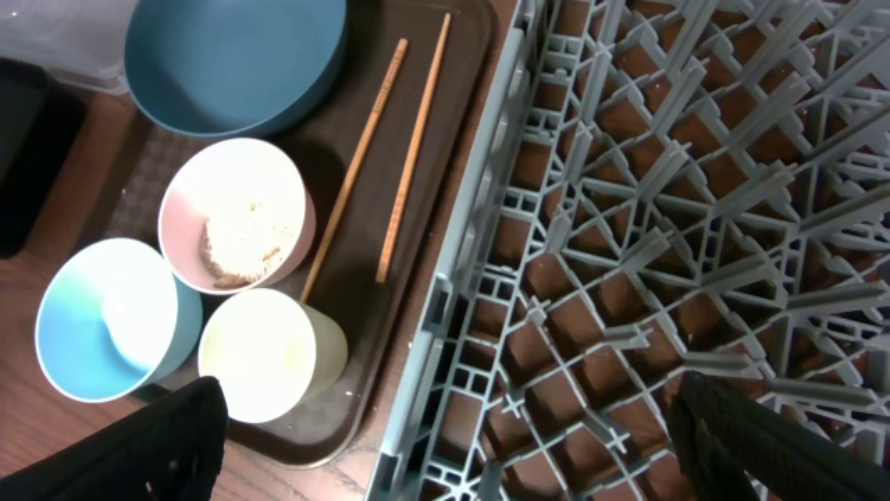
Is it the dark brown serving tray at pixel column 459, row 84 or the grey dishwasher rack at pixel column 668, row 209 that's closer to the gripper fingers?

My pick is the grey dishwasher rack.

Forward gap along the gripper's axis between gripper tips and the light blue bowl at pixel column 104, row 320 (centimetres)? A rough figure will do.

That'd be 24 centimeters.

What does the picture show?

It shows colourful cups or bowls and a pair of chopsticks on a brown tray, next to a grey dish rack on a wooden surface.

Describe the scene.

A dark brown tray on a wooden surface holds a pair of wooden chopsticks and several cups or bowls in blue, pink, light blue and cream. To its right is a large grey plastic rack with a grid base and upright prongs. Dark gripper fingers show at the bottom edge, and a black object and a clear container are partly in view on the left.

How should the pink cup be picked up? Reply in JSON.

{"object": "pink cup", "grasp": "pinch the rim on a side clear of the neighbouring cups", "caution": "keep it upright until the residue inside is emptied, and avoid knocking the cups beside it"}

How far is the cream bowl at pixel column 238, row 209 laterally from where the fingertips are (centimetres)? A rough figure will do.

For the cream bowl at pixel column 238, row 209: 17 centimeters to the left.

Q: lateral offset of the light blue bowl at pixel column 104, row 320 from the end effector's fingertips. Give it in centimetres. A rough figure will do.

Around 28 centimeters to the left.

